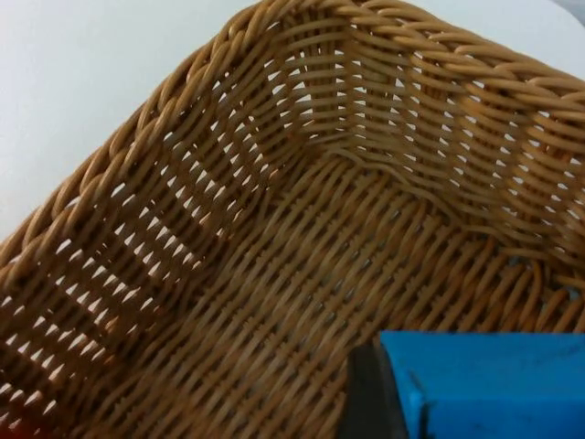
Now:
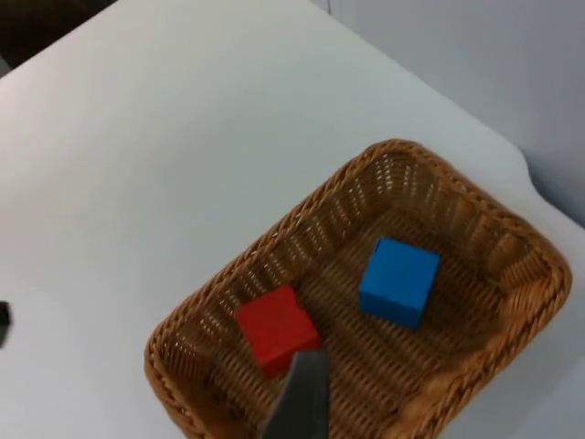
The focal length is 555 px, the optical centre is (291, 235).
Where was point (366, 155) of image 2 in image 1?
[232, 31]
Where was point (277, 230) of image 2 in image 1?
[19, 246]
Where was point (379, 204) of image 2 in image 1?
[291, 151]
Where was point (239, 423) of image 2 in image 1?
out of view
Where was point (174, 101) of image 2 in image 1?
out of view
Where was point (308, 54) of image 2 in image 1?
out of view
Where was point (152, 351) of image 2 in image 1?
out of view
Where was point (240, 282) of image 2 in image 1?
out of view
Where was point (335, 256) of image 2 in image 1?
[208, 283]
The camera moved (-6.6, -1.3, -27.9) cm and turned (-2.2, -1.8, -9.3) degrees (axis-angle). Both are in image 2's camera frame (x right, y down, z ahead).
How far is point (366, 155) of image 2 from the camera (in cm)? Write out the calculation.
Match in image 1: (232, 31)
Lens distortion: small
Corrected for the turn = (232, 31) rotated by (2.2, 1.8, 9.3) degrees = (285, 1)
Shift in y = 1 - 155 = -154 px
Pixels from centre = 1 - 235 = -234 px
Depth = (focal length * move down - pixels from centre * move ahead) / shift = (555 * (-1.3) - (-234) * (-27.9)) / (-154) = (-721.5 - 6528.6) / (-154) = -7250.1 / (-154) = 47.1 cm
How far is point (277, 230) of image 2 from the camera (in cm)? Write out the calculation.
Match in image 1: (19, 246)
Lens distortion: small
Corrected for the turn = (19, 246) rotated by (2.2, 1.8, 9.3) degrees = (43, 183)
Shift in x = 43 - 277 = -234 px
Pixels from centre = 43 - 291 = -248 px
Depth = (focal length * move right - pixels from centre * move ahead) / shift = (555 * (-6.6) - (-248) * (-27.9)) / (-234) = (-3663 - 6919.2) / (-234) = -10582.2 / (-234) = 45.2 cm
